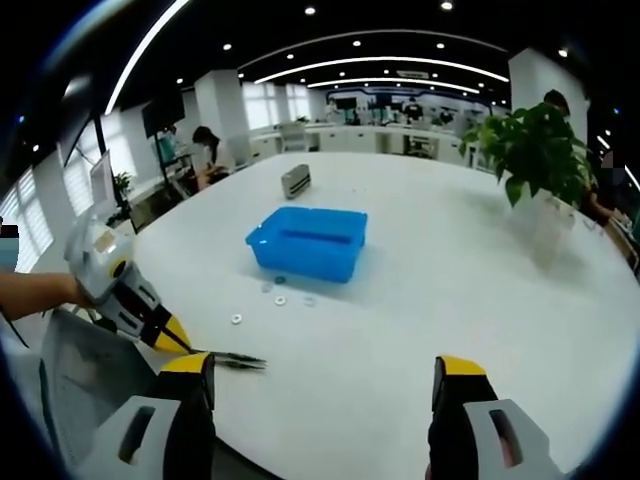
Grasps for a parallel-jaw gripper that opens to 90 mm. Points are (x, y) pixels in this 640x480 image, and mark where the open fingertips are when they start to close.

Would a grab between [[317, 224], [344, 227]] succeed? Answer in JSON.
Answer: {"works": false, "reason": "too_narrow"}

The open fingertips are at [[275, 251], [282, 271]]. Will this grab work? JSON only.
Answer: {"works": false, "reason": "off_balance"}

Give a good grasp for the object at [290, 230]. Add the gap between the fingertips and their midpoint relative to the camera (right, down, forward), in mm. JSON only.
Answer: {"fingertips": [[346, 247], [373, 252]], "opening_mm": 42, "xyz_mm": [56, -11, 311]}

